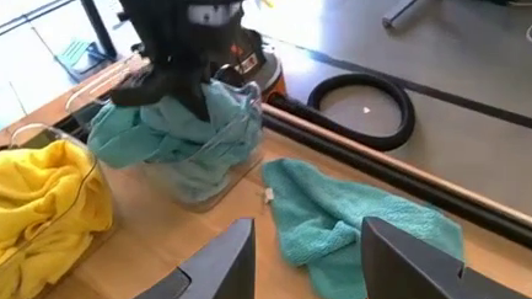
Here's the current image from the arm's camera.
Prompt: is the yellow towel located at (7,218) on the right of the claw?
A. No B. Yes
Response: A.

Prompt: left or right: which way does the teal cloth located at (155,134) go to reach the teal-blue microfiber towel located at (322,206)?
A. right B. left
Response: A.

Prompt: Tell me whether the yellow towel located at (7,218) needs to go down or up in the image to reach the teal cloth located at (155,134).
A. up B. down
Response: A.

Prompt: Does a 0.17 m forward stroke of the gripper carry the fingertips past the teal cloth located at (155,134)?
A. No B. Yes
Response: A.

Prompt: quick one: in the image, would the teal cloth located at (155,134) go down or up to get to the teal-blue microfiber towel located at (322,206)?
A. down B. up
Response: A.

